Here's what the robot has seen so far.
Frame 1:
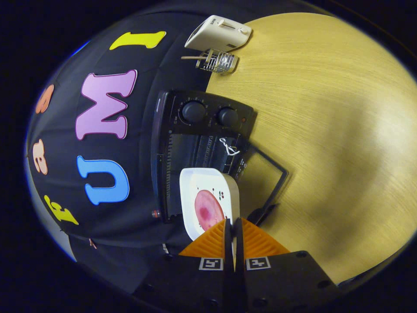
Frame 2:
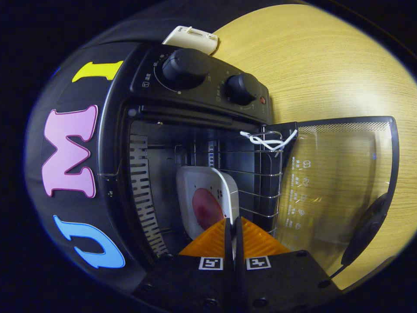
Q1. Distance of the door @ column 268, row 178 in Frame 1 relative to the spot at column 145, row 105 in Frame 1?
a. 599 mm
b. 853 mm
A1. a

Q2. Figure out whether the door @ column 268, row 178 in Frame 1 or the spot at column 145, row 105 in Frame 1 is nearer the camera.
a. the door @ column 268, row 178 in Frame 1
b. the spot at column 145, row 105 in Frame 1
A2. a

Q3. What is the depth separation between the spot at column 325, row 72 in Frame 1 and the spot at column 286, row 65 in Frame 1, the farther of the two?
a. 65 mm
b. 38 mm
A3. a

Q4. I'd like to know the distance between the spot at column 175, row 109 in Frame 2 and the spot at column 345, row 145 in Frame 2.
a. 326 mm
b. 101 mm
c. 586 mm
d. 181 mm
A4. d

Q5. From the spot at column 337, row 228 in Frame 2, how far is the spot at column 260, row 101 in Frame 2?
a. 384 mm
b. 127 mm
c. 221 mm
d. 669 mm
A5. c

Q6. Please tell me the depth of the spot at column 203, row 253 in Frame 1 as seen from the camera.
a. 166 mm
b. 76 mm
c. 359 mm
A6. b

